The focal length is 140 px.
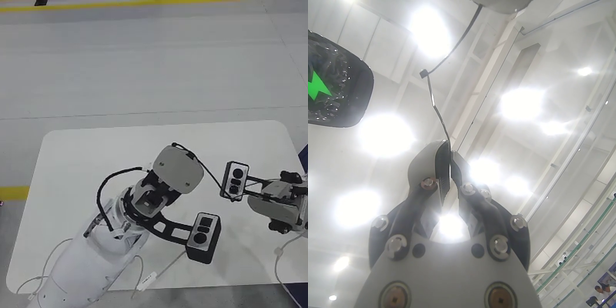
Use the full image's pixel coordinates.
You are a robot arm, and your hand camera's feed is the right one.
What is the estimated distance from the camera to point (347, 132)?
120.66 inches

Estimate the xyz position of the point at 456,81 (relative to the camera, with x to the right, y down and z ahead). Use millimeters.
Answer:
(-168, -2299, 4379)

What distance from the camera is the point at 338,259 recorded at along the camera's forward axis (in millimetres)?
3531

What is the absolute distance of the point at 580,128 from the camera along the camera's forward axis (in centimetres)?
363.8

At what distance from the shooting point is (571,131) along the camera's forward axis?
3.75 meters

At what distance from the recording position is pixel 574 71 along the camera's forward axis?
3.89 m

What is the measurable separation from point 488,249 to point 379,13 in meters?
4.80

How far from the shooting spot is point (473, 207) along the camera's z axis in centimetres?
7.9

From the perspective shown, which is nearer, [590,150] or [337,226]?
[337,226]

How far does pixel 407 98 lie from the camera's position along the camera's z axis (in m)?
3.69

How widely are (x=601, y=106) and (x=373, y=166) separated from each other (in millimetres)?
6088

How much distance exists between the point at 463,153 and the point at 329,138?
12.708 feet

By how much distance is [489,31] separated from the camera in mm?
4372

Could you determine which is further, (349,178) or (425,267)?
(349,178)

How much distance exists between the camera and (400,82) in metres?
3.49

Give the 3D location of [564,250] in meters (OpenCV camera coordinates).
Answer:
(3.180, 2.982, 4.274)

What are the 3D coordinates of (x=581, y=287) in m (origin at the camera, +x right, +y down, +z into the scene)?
(3.853, 4.258, 4.152)

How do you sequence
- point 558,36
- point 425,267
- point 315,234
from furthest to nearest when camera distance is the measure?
1. point 558,36
2. point 315,234
3. point 425,267

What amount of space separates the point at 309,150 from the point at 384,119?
5.928ft

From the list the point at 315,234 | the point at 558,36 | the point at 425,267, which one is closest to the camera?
the point at 425,267

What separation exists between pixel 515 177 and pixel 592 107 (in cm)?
265.2

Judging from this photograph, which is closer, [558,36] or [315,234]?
[315,234]

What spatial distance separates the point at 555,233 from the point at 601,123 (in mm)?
3372
